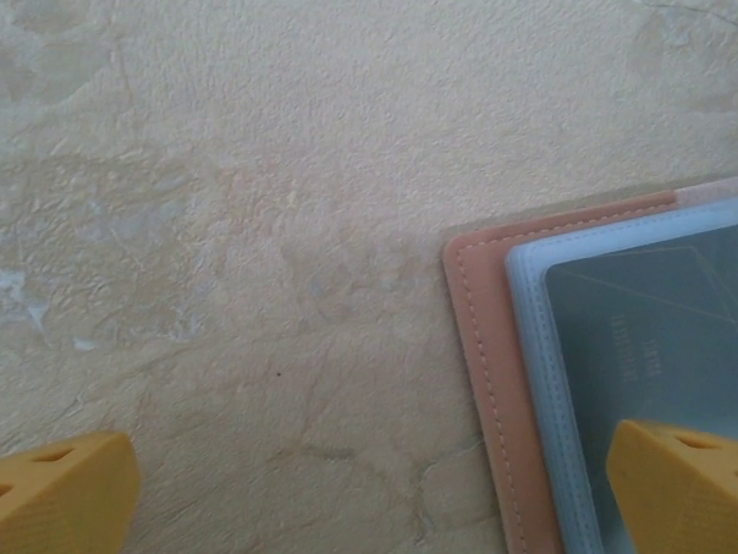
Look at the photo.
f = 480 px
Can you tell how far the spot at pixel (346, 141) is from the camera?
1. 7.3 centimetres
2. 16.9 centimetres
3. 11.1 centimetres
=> 3
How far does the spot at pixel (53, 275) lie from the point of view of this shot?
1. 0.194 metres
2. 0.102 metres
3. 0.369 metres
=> 2
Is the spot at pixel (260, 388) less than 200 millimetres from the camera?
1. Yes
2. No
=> 1
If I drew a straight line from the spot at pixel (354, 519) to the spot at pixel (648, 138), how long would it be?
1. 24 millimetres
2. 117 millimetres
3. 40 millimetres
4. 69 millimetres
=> 2
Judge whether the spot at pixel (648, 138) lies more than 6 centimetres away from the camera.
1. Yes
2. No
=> 1
